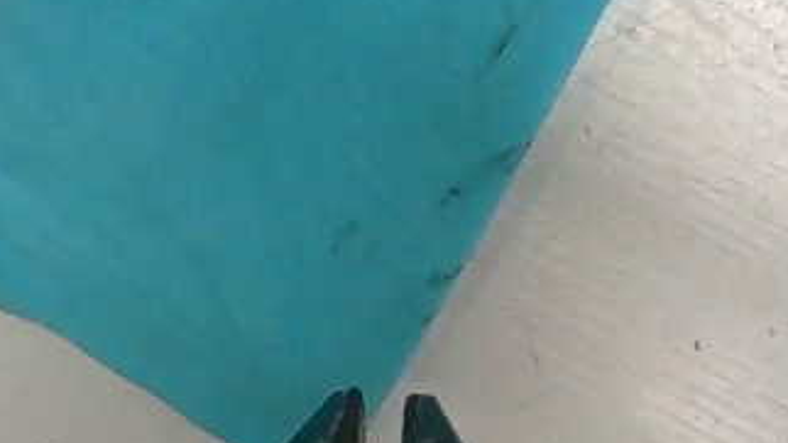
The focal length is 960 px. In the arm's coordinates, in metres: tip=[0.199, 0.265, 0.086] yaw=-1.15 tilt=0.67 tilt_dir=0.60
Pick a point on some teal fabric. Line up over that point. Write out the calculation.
Teal fabric: at (172, 23)
Spot straight below the gripper: (435, 318)
Gap right in the image ≈ -0.053 m
Gap up in the image ≈ 0.063 m
Image right, in the arm's axes = (cos(yaw), sin(yaw)) = (cos(-1.15), sin(-1.15)) = (0.408, -0.913)
Image up, in the arm's axes = (-sin(yaw), cos(yaw)) = (0.913, 0.408)
Move = gap right × image right + gap up × image up = -0.053 × (0.408, -0.913) + 0.063 × (0.913, 0.408) = (0.036, 0.074) m
Goal = tip + move = (0.199, 0.265) + (0.036, 0.074) = (0.235, 0.339) m
Length of the move = √(0.036² + 0.074²) = 0.082 m
Lined up to begin with (within 0.02 m)? 0.082 ≥ 0.02, so no
